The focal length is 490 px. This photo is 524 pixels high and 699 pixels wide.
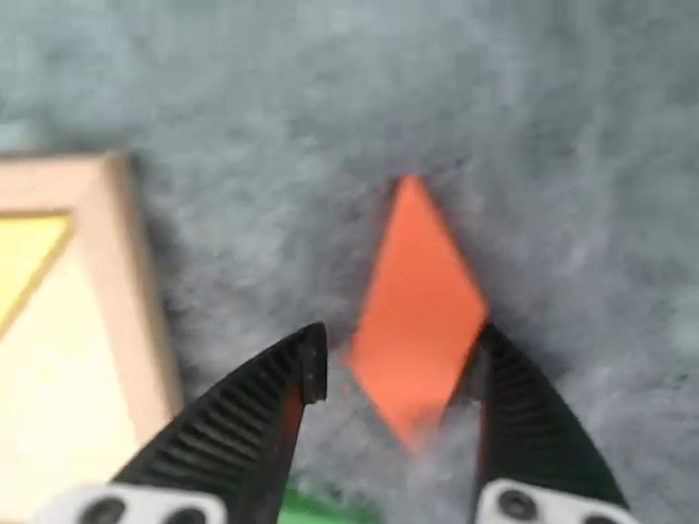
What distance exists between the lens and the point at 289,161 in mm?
103

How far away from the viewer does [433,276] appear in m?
0.108

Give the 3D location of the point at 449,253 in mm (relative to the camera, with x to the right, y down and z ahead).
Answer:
(19, -2, 105)

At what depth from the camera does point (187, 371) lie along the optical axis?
124 millimetres

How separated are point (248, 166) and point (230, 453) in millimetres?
56

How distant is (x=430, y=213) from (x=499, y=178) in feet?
0.054

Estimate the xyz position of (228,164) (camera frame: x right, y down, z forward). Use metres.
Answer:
(-0.028, -0.021, 0.104)

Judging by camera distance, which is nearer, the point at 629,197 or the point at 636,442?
the point at 629,197

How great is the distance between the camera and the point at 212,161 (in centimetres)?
10.4

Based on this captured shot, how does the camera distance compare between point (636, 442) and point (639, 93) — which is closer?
point (639, 93)

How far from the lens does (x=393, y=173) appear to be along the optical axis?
0.104 meters

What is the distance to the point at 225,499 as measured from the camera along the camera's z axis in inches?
2.94

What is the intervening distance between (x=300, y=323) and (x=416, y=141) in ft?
0.165

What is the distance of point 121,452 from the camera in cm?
13.1

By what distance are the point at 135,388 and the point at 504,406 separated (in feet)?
0.267

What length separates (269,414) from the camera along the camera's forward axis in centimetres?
9.2

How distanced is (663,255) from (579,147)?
1.28 inches

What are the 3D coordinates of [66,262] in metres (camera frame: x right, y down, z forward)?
(-0.066, 0.000, 0.110)

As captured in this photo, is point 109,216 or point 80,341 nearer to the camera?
point 109,216

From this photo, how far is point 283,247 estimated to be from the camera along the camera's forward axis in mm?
111
